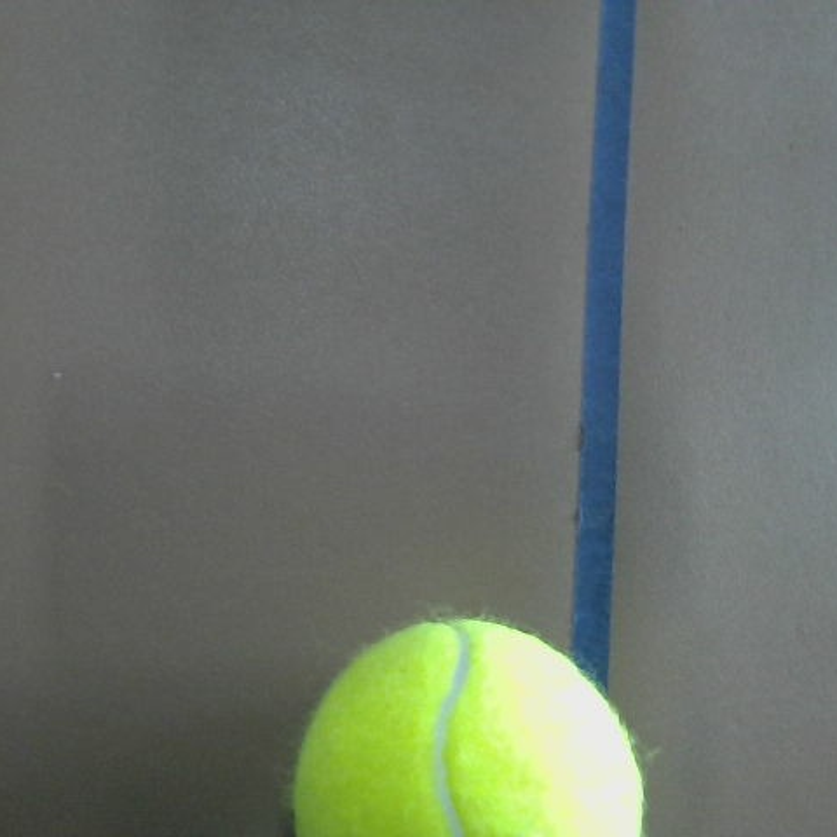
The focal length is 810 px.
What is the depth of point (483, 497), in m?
0.21
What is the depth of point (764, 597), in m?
0.21
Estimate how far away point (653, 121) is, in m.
0.22
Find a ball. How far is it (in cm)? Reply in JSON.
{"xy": [461, 728], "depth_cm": 14.0}
